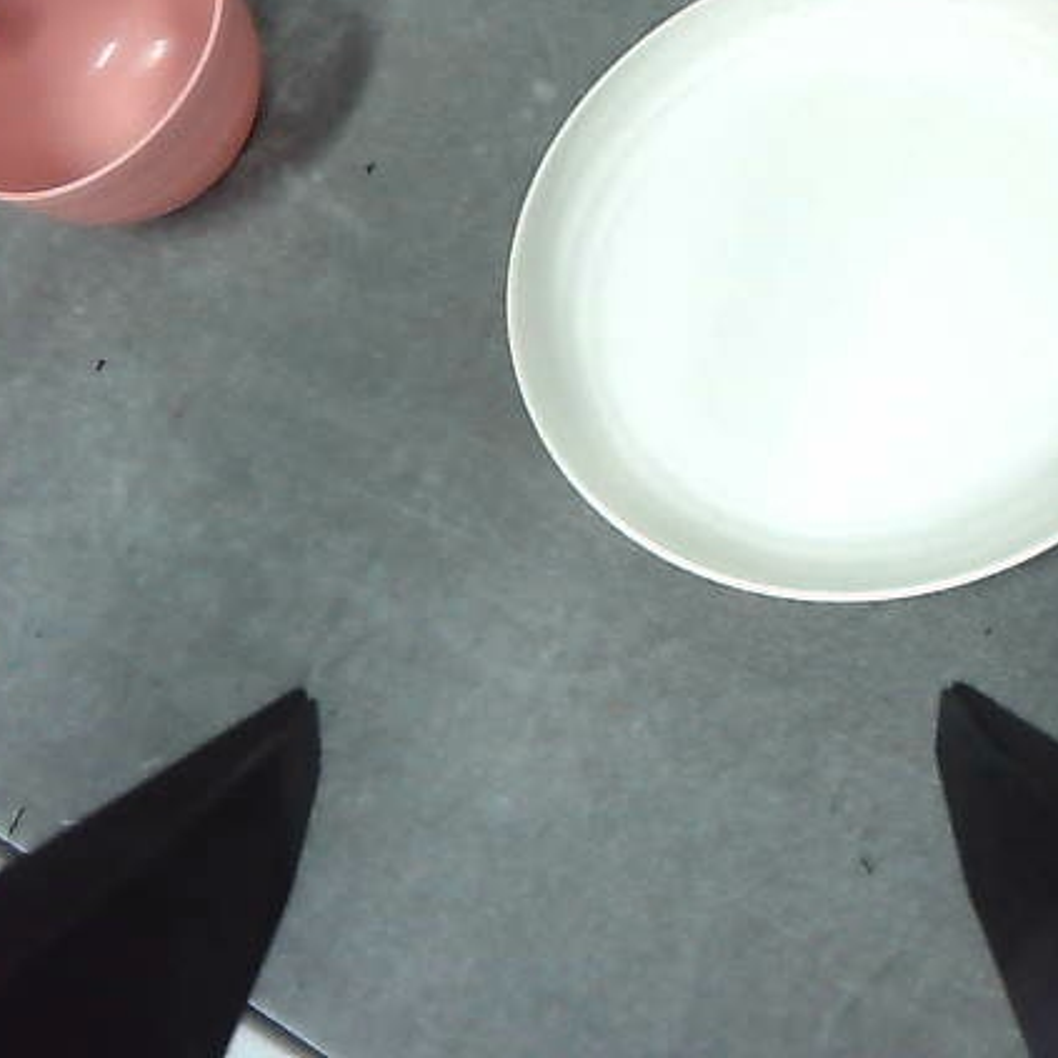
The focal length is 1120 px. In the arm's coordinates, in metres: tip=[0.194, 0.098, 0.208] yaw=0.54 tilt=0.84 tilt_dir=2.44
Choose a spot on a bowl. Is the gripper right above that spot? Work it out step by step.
Bowl: pixel (103, 101)
Spot straight below the gripper: (877, 852)
Offset right in the image ≈ -0.270 m
Offset up in the image ≈ 0.279 m
Image right, in the arm's axes = (cos(yaw), sin(yaw)) = (cos(0.54), sin(0.54)) = (0.858, 0.514)
Image up, in the arm's axes = (-sin(yaw), cos(yaw)) = (-0.514, 0.858)
Move = offset right * image right + offset up * image up = -0.270 * (0.858, 0.514) + 0.279 * (-0.514, 0.858) = (-0.375, 0.101) m
New position = tip + move = (0.194, 0.098) + (-0.375, 0.101) = (-0.181, 0.199) m
Distance to move = sqrt((-0.375)^2 + 0.101^2) = 0.388 m
Lined up (within 0.02 m)? 0.388 >= 0.02, so no
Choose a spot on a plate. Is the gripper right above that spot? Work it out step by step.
Plate: pixel (876, 263)
Spot straight below the gripper: (877, 852)
Offset right in the image ≈ 0.015 m
Offset up in the image ≈ 0.166 m
Image right, in the arm's axes = (cos(yaw), sin(yaw)) = (cos(0.54), sin(0.54)) = (0.858, 0.514)
Image up, in the arm's axes = (-sin(yaw), cos(yaw)) = (-0.514, 0.858)
Move = offset right * image right + offset up * image up = 0.015 * (0.858, 0.514) + 0.166 * (-0.514, 0.858) = (-0.072, 0.150) m
New position = tip + move = (0.194, 0.098) + (-0.072, 0.150) = (0.122, 0.248) m
Distance to move = sqrt((-0.072)^2 + 0.150^2) = 0.166 m
Lined up (within 0.02 m)? 0.166 >= 0.02, so no
